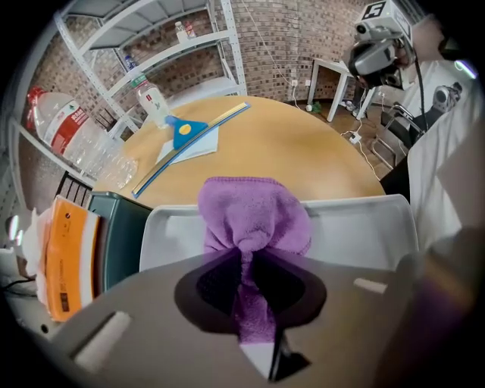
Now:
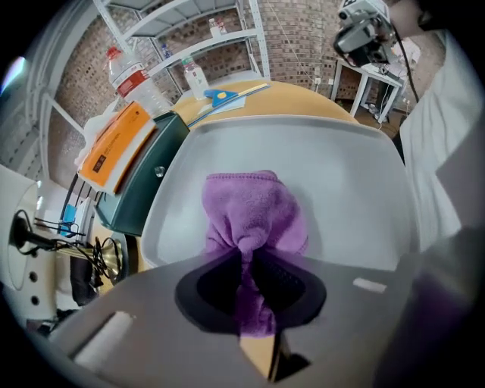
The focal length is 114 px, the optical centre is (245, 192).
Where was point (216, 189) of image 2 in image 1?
moved
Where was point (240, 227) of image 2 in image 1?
moved
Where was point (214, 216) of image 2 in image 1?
moved
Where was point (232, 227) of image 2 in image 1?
moved
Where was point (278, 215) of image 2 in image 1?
moved
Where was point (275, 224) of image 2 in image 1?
moved
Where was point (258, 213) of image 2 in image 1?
moved
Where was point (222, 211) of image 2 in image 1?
moved
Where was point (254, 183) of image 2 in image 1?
moved
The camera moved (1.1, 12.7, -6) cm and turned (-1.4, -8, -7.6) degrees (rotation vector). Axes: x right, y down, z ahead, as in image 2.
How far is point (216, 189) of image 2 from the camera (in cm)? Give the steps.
In image 1: it moved, so can't triangulate
Estimated depth: about 9.6 cm
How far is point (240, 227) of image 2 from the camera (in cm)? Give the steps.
In image 1: it moved, so can't triangulate
Estimated depth: about 8.8 cm
